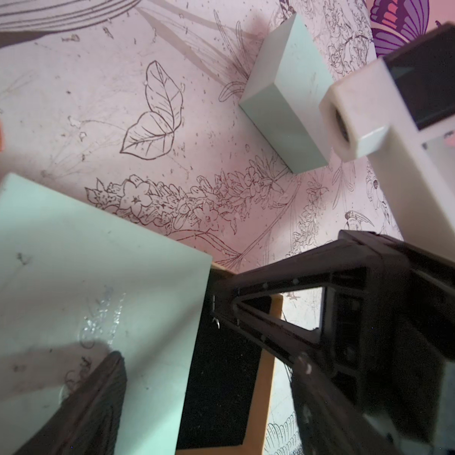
Forward distance along the gripper's axis, fingertips to the pale green box at (x=291, y=79)? Answer in cm. Reply in plain English. -> 16.7 centimeters ahead.
Is the pale green box at (x=291, y=79) leftward or rightward of the gripper? Reply in plain English. -> That's right.
What's the image-vertical offset of the pale green box at (x=291, y=79) from the gripper's line in the wrist camera? Answer in cm. Reply in plain English. -> Should be 9.2 centimeters up.
